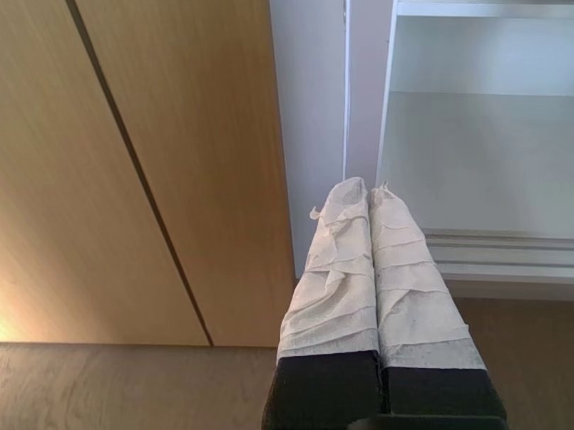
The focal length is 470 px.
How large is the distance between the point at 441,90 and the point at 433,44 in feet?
0.443

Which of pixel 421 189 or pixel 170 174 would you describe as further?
pixel 421 189

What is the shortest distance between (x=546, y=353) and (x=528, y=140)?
524 millimetres

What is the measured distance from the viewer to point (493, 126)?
112.4 cm

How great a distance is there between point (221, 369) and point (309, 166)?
1.376ft

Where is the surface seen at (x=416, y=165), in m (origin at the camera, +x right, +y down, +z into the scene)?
(0.296, -0.113, 1.041)

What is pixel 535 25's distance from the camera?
1.075 m

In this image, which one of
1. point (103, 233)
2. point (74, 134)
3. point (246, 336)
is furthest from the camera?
point (246, 336)

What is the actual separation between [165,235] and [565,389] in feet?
2.335

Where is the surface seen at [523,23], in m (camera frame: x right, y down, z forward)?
(0.565, -0.460, 1.076)

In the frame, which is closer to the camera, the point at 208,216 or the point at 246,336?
the point at 208,216

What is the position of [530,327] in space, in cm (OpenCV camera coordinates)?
(46.1, 21.3, 85.0)

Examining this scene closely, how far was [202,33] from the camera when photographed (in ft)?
1.307

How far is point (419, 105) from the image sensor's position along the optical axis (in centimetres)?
119.3

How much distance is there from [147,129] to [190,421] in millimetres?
533

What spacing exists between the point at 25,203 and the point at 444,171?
2.652 ft

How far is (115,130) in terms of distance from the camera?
1.585 feet

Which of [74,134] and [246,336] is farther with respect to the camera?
[246,336]

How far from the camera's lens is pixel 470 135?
3.630ft

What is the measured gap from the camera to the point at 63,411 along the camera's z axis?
81.9 cm

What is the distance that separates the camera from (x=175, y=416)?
0.798 m

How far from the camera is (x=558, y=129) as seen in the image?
3.639ft

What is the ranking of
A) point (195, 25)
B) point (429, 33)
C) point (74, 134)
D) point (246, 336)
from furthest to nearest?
1. point (429, 33)
2. point (246, 336)
3. point (74, 134)
4. point (195, 25)
